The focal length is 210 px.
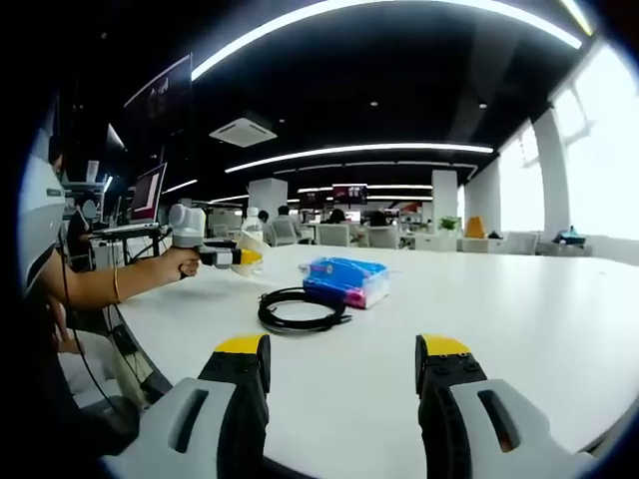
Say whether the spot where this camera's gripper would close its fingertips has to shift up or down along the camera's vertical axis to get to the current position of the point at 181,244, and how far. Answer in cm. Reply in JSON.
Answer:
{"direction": "up", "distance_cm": 4.9}

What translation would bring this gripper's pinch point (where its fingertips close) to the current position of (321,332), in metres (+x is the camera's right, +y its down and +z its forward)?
(-0.031, 0.060, 0.120)

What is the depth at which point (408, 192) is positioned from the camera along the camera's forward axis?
476.1 cm

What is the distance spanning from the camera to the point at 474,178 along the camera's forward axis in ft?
13.629

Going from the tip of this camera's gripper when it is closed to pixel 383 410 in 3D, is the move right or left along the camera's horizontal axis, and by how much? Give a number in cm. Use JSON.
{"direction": "right", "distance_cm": 2.3}

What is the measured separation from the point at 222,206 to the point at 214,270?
5.172 meters

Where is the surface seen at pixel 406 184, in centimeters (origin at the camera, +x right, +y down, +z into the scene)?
(167.3, -138.4, 476.2)

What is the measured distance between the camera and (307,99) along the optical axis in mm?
2499

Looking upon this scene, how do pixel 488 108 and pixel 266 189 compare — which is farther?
pixel 266 189

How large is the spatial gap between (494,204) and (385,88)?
286.1 cm

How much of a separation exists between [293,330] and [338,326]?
6.2 cm

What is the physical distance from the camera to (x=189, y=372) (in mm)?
130

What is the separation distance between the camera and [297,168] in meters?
4.841

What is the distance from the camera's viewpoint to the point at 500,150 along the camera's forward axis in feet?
9.414

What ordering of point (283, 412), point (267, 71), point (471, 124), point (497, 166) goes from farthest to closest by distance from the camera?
point (497, 166), point (471, 124), point (267, 71), point (283, 412)

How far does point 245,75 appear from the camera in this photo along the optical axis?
5.886 feet

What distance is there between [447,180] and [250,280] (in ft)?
16.647

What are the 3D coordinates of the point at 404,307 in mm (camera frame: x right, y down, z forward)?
(113, 112, 330)

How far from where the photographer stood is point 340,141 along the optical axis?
12.529 feet

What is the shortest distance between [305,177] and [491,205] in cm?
435.7

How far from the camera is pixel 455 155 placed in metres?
3.840

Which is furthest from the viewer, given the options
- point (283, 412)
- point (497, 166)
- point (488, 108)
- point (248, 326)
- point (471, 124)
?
point (497, 166)

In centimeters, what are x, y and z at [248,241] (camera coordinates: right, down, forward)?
(-20.3, 0.1, 45.0)

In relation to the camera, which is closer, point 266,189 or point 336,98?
point 336,98

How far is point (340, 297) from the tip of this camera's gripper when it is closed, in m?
0.224

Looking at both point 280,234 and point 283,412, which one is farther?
point 280,234

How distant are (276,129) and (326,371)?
12.736 ft
